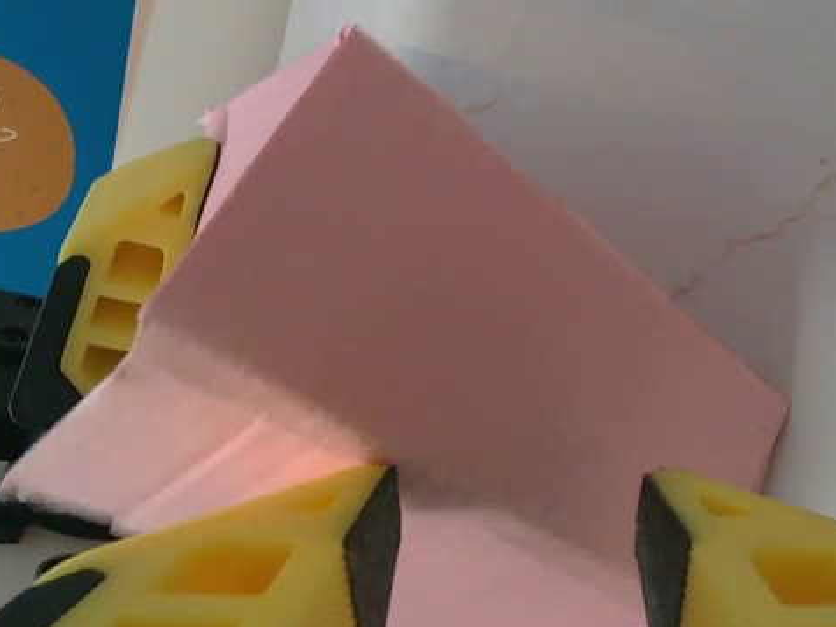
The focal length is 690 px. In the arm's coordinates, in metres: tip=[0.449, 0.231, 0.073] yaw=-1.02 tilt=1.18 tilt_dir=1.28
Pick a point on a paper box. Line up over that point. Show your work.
Paper box: at (443, 308)
Where the gripper would land: (517, 499)
Gap right in the picture ≈ 0.003 m
Gap up in the picture ≈ 0.024 m
Picture right, in the arm's axes = (cos(yaw), sin(yaw)) = (cos(-1.02), sin(-1.02)) = (0.523, -0.852)
Picture up, in the arm's axes = (-sin(yaw), cos(yaw)) = (0.852, 0.523)
Move = gap right × picture right + gap up × picture up = 0.003 × (0.523, -0.852) + 0.024 × (0.852, 0.523) = (0.022, 0.010) m
New position = tip + move = (0.449, 0.231) + (0.022, 0.010) = (0.471, 0.241) m
Distance to move = √(0.022² + 0.010²) = 0.024 m
Lined up to begin with (within 0.02 m)? 0.024 ≥ 0.02, so no
